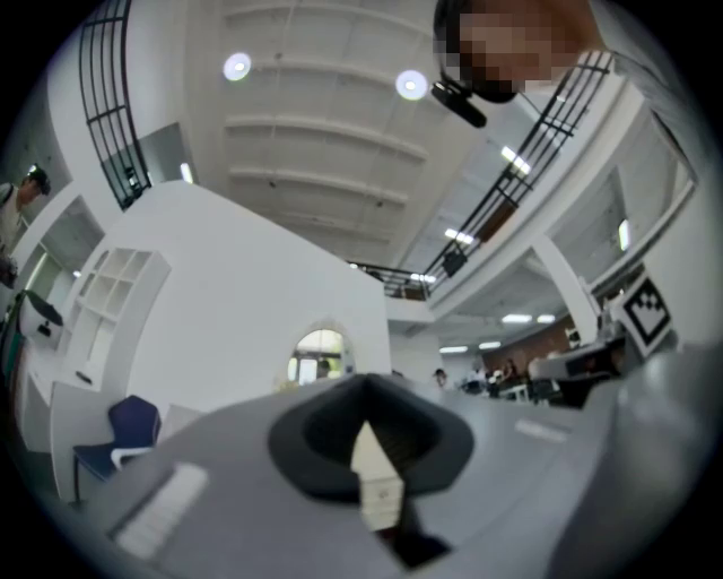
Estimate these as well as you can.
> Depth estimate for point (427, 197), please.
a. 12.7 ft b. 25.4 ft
a.
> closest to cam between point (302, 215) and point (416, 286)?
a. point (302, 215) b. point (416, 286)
b.
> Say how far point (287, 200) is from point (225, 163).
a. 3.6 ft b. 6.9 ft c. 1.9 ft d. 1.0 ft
b.
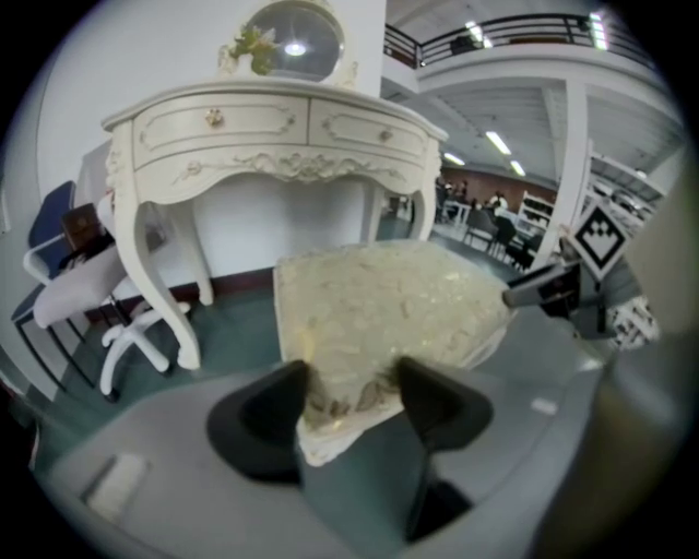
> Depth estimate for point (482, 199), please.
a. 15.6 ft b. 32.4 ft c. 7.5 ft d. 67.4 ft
a.
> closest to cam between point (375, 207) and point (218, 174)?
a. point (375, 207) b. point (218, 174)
b.
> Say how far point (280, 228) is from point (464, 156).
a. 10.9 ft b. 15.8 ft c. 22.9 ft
c.
